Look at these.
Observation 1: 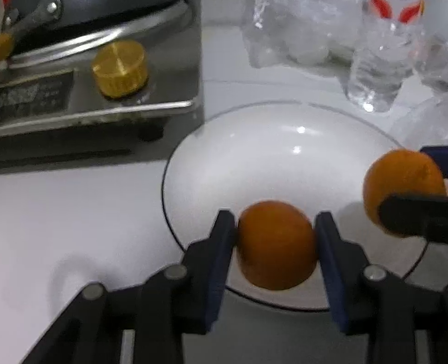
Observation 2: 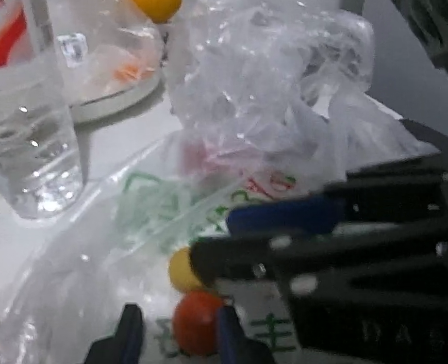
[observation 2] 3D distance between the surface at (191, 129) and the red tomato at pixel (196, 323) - 5 inches
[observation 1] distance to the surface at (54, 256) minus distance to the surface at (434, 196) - 3 inches
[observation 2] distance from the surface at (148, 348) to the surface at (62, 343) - 2 inches
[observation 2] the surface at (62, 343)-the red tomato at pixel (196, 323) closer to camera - The surface at (62, 343)
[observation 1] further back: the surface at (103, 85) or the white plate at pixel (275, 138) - The white plate at pixel (275, 138)
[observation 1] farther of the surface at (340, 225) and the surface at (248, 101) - The surface at (248, 101)
